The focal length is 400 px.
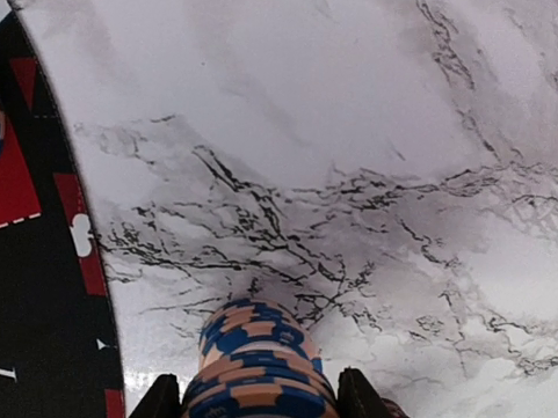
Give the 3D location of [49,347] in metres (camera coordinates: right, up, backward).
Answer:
(-0.090, -0.056, -0.134)

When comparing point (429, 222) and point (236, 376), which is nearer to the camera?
point (236, 376)

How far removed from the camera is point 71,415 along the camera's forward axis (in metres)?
0.14

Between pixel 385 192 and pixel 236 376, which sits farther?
pixel 385 192

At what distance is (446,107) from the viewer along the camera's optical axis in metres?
0.14

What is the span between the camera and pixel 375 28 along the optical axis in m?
0.14

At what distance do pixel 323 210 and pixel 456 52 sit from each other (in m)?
0.08

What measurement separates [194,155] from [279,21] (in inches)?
2.25

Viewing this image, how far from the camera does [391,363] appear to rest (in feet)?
0.51

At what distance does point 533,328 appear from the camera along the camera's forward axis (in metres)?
0.17

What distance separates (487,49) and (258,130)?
0.341 ft

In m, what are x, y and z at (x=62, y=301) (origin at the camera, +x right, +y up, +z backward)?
(-0.081, -0.036, -0.133)

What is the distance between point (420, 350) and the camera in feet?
0.52

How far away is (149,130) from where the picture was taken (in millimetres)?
132

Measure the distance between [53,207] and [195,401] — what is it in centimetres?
9.2

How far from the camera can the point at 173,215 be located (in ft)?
0.45

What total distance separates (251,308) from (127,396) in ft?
0.22

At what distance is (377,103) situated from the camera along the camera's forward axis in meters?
0.14

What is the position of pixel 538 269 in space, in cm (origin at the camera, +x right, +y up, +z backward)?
(12.3, -2.9, -16.1)

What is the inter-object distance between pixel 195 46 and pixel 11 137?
0.08 metres

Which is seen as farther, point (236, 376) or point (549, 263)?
point (549, 263)

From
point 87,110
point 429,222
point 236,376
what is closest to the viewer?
point 236,376

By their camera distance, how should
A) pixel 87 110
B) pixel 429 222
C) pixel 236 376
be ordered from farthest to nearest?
pixel 429 222 → pixel 87 110 → pixel 236 376
